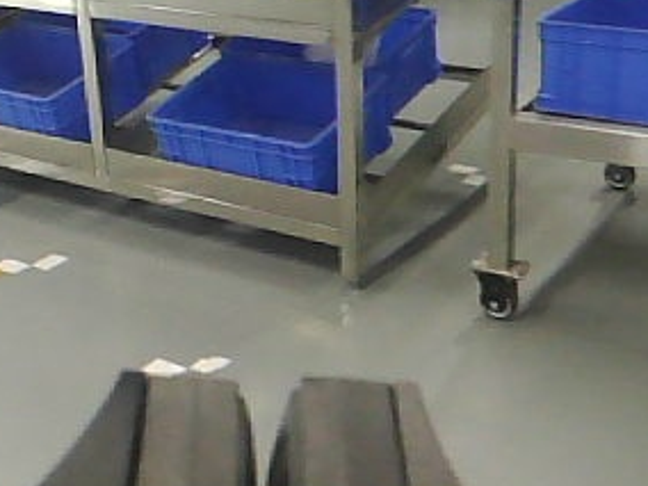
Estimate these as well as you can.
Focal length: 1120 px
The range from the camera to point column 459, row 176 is 2.598 meters.
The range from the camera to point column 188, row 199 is 2.246 meters.
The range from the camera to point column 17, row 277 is 2.189 meters.
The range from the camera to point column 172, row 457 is 0.099 meters.
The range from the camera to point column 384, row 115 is 2.247 meters.
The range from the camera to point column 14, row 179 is 2.678 meters.
